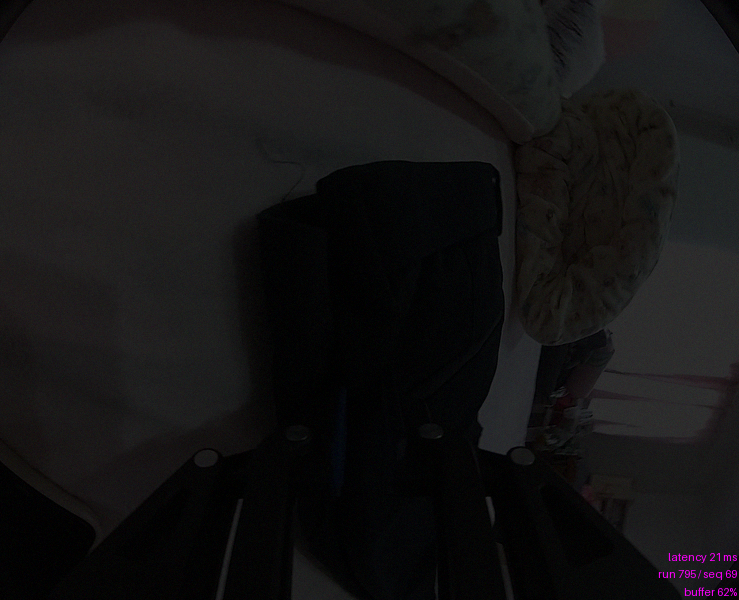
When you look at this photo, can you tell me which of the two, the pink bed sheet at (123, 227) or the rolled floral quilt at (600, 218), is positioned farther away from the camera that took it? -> the rolled floral quilt
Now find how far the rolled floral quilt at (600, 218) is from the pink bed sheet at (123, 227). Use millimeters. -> 593 mm
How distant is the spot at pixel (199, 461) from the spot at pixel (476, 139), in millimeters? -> 359 mm
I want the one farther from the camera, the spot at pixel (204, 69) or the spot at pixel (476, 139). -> the spot at pixel (476, 139)
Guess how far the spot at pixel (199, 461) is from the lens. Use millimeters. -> 60 mm
